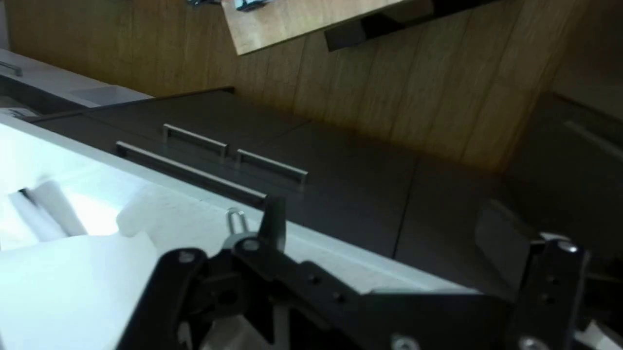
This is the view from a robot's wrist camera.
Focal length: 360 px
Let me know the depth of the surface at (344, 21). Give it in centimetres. 59.9 cm.
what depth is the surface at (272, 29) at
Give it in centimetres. 63.2 cm.
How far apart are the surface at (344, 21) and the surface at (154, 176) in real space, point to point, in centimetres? 42.1 cm.
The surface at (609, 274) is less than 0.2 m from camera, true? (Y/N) Y.
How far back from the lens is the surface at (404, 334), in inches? 2.9 in.
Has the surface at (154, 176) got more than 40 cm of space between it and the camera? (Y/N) Y.
